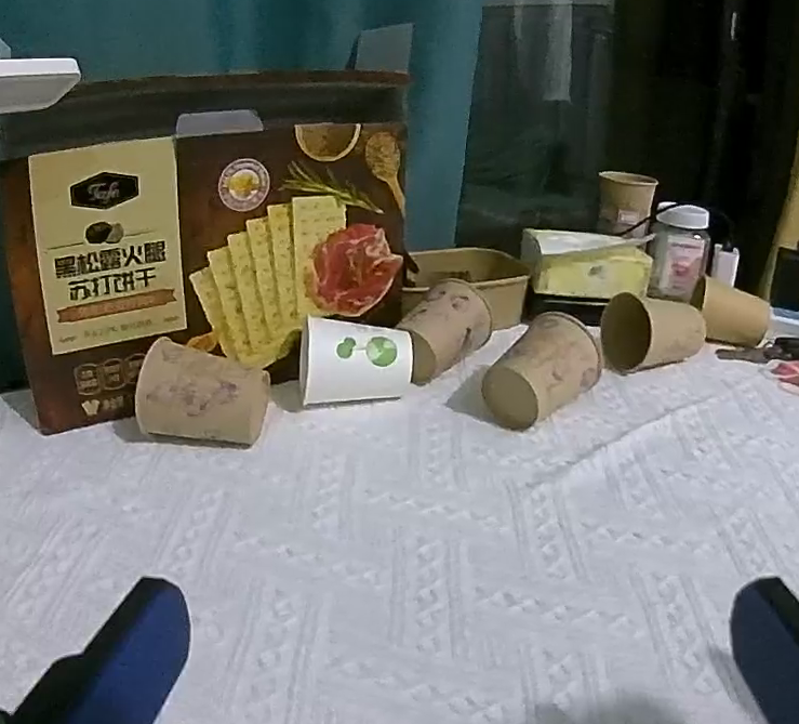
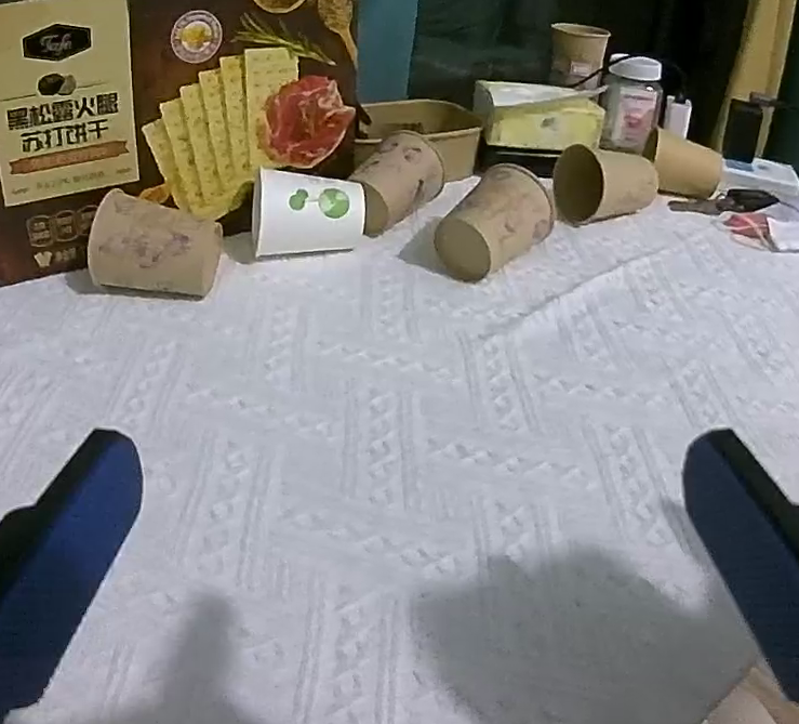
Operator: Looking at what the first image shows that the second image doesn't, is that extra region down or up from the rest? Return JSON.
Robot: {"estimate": "up"}
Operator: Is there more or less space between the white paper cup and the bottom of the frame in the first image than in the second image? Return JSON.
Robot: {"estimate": "less"}
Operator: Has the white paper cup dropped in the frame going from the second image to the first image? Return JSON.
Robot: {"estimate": "yes"}
